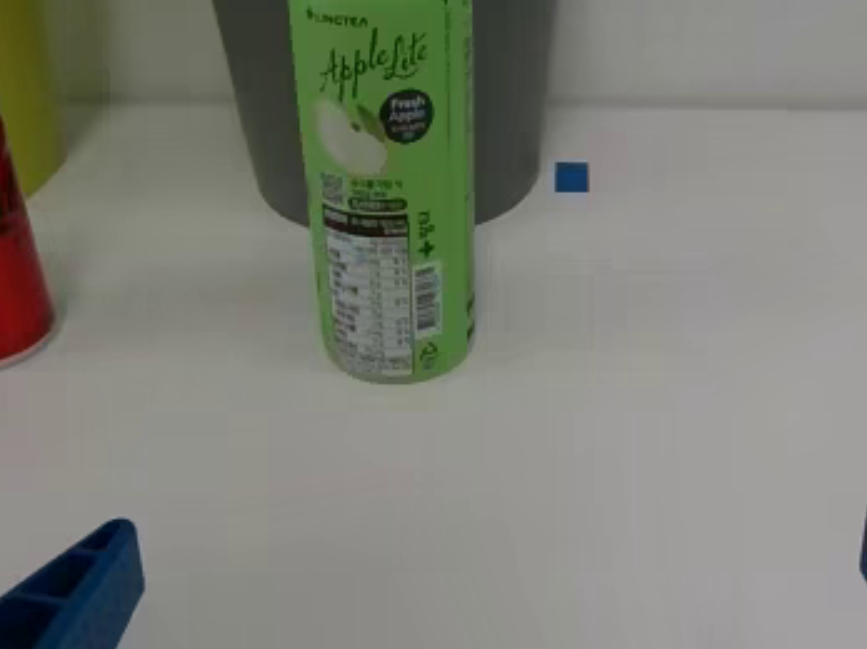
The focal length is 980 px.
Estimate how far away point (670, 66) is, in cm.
63.3
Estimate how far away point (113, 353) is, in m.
0.408
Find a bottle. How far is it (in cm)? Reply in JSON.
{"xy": [381, 21], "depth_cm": 31.1}
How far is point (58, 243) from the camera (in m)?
0.485
